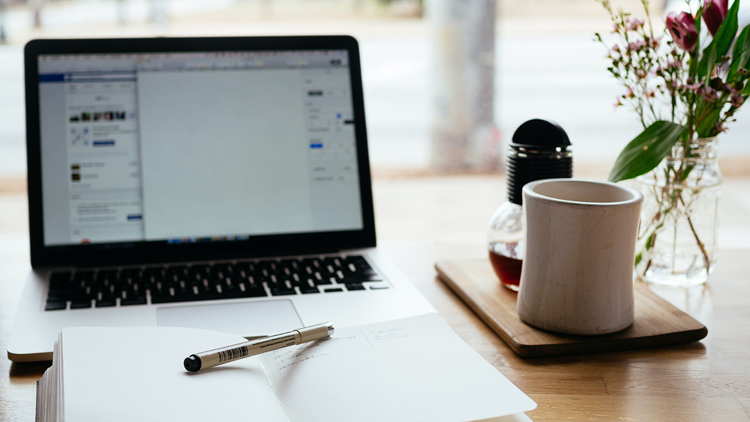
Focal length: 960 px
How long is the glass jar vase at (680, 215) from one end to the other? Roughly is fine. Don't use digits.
One hundred twenty-five millimetres.

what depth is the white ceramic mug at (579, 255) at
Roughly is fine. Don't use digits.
Six hundred eighty-three millimetres.

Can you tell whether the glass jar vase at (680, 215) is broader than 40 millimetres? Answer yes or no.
Yes.

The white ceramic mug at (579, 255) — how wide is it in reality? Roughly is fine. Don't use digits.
Seventy-nine millimetres.

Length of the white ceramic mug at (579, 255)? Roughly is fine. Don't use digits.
One hundred eleven millimetres.

